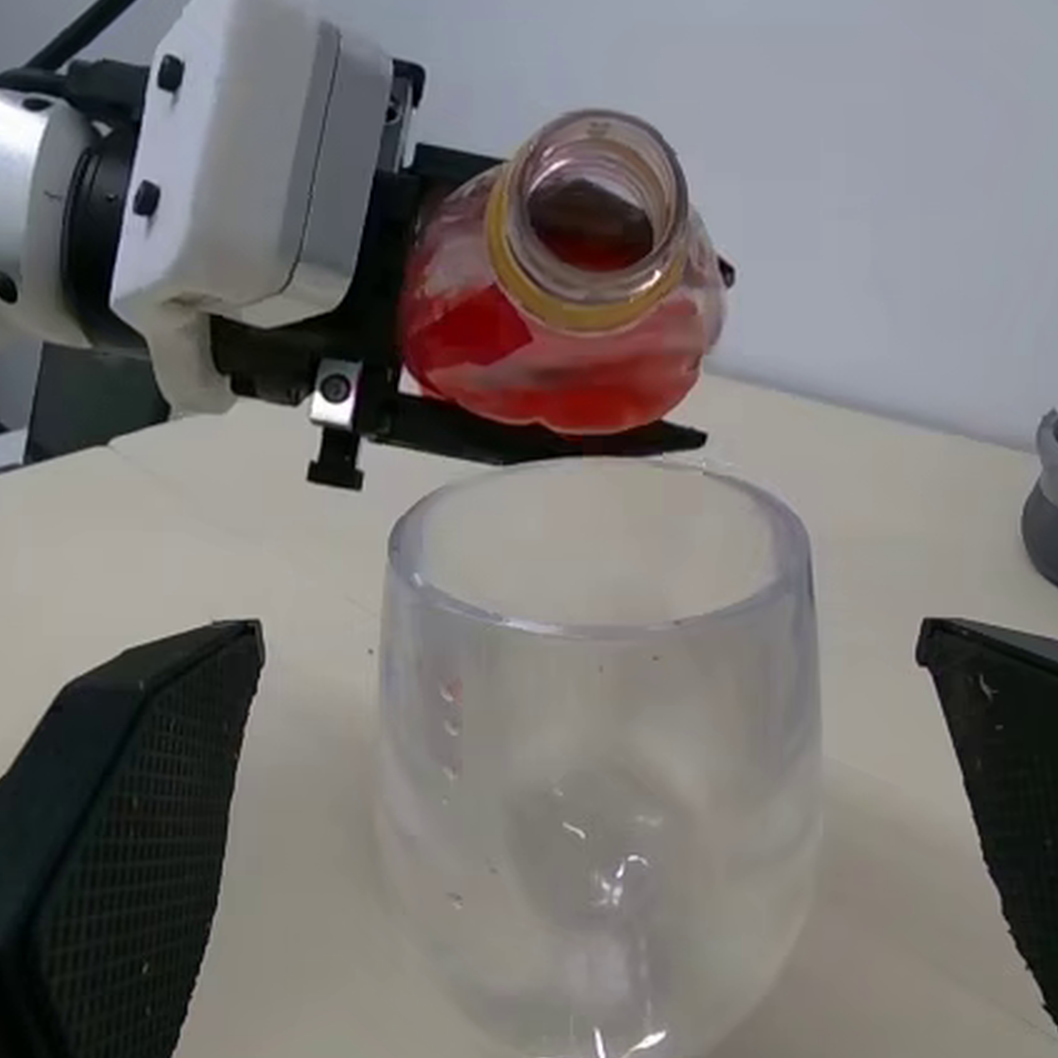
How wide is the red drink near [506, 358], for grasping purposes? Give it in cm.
5.5 cm

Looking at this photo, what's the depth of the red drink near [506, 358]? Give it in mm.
164 mm

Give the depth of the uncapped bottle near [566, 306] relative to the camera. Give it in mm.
151 mm

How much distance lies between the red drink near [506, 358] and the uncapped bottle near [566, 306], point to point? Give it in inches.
0.6 in

